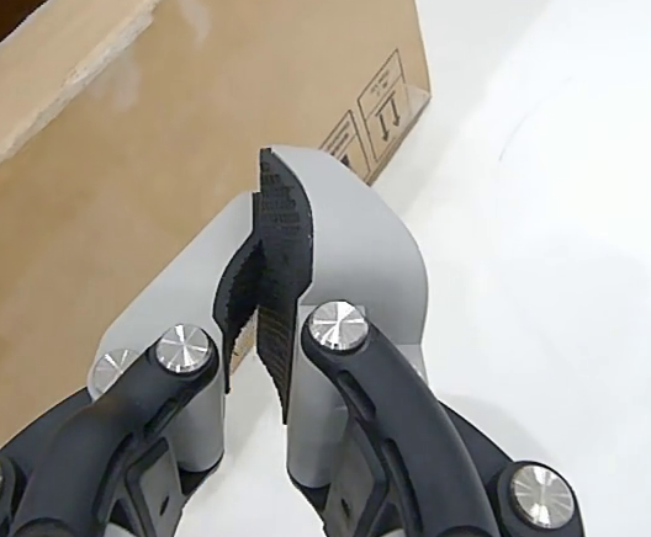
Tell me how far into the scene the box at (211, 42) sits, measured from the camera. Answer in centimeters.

Maybe 17.8 cm.

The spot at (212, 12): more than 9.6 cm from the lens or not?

Yes.

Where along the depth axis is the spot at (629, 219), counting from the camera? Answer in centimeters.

Maybe 25.1 cm.

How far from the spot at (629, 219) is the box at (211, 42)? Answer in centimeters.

About 18.5 cm.

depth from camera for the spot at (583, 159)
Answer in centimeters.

Close to 27.0 cm.

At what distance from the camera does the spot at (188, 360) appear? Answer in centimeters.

Its depth is about 8.4 cm.

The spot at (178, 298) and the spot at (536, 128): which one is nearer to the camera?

I'd say the spot at (178, 298).

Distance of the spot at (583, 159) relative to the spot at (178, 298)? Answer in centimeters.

Straight line: 22.8 cm.

